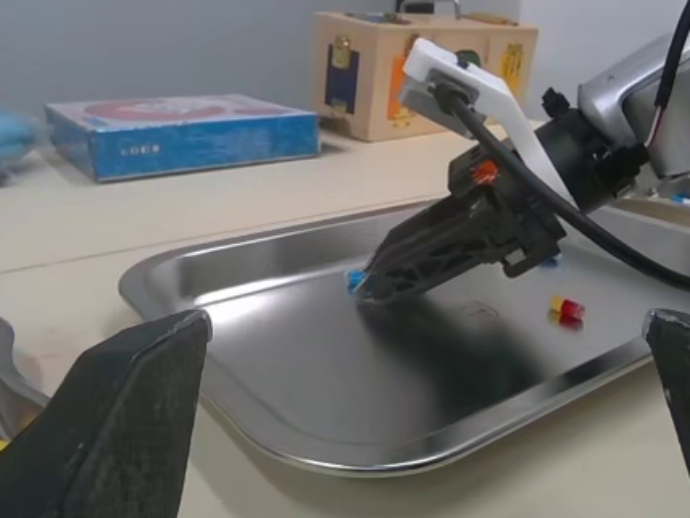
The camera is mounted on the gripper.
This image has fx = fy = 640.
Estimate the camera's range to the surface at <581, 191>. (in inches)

11 inches.

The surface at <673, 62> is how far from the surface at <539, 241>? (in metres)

0.09 metres.

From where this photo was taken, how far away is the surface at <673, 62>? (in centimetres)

25 centimetres.

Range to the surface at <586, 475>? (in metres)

0.19 metres.

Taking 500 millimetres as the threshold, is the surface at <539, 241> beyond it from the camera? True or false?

False.

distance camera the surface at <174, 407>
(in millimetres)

86 millimetres.

